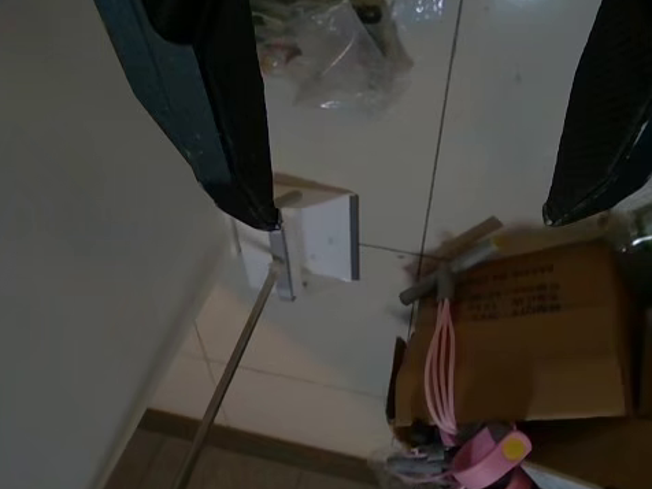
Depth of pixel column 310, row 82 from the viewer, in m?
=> It's 0.792 meters away.
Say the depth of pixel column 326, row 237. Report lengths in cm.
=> Close to 109.0 centimeters.
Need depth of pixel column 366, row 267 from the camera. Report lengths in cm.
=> About 113.7 centimeters.
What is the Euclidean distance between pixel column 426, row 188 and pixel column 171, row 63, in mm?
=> They're about 923 millimeters apart.
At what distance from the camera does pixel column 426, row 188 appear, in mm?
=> That's 969 millimeters.
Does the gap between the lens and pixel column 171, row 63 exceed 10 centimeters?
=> Nope
